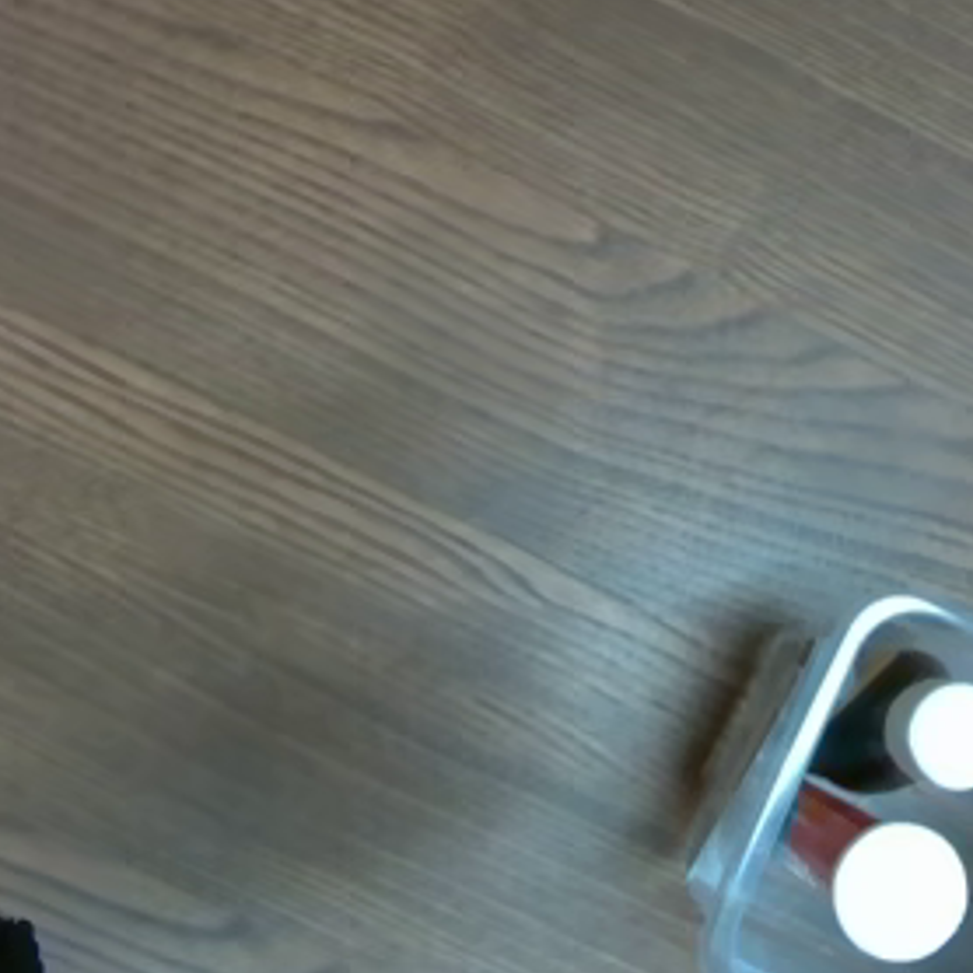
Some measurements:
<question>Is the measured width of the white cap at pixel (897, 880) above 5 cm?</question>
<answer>No</answer>
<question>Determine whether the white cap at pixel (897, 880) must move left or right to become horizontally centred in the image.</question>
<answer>Left</answer>
